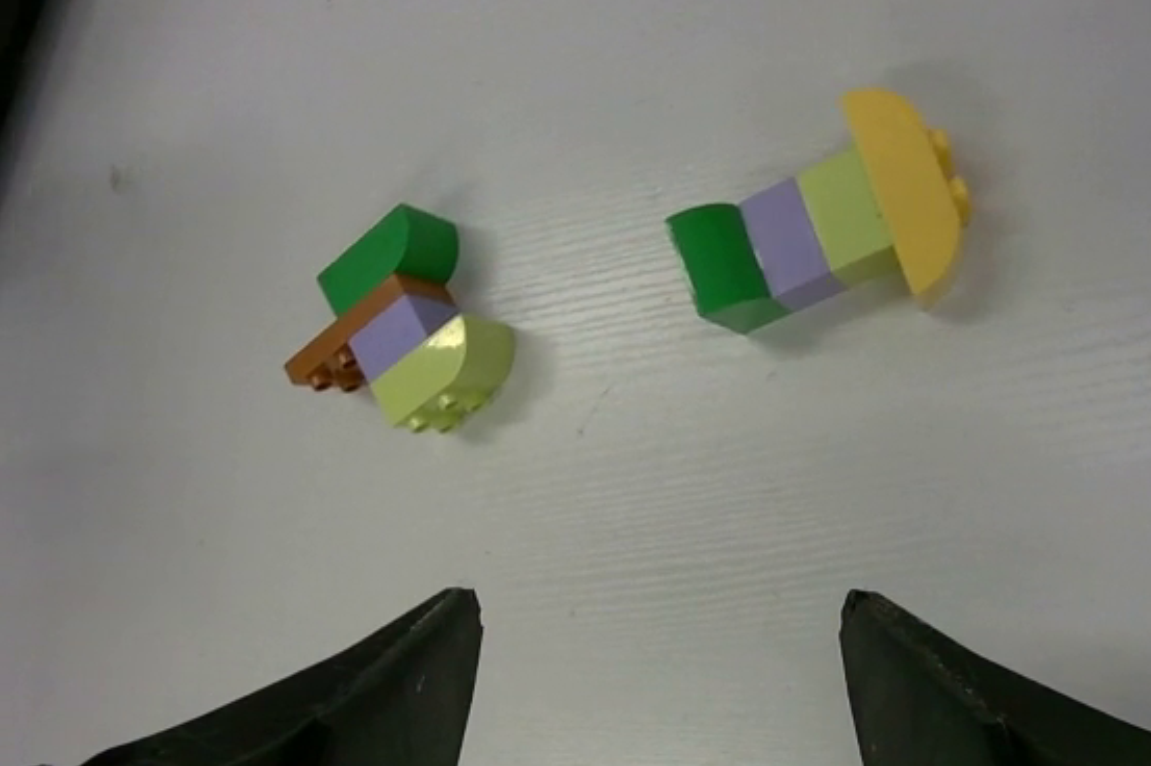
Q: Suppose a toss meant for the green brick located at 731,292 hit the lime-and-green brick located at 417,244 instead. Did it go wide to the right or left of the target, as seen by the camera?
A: Left.
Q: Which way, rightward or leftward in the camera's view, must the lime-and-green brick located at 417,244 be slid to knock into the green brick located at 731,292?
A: Rightward.
